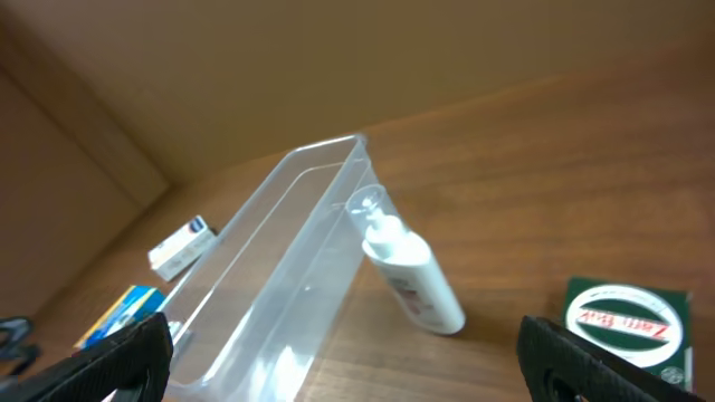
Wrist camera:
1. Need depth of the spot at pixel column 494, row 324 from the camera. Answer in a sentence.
From where the picture was taken, the spot at pixel column 494, row 324 is about 11.2in away.
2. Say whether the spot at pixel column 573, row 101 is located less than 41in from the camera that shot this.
Yes
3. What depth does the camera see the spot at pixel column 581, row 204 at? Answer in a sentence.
The spot at pixel column 581, row 204 is at a depth of 13.2in.
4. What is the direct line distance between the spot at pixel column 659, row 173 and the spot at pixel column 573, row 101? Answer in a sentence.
A straight line from the spot at pixel column 659, row 173 to the spot at pixel column 573, row 101 would be 7.0in long.
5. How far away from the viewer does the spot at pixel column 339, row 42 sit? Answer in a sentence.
Relative to the camera, the spot at pixel column 339, row 42 sits at a depth of 23.8in.
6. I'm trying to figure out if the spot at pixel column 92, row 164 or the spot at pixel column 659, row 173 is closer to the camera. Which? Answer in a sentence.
Looking at the spot at pixel column 92, row 164 and the spot at pixel column 659, row 173, the camera sits closer to the spot at pixel column 659, row 173.
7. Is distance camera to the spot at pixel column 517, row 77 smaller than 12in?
No
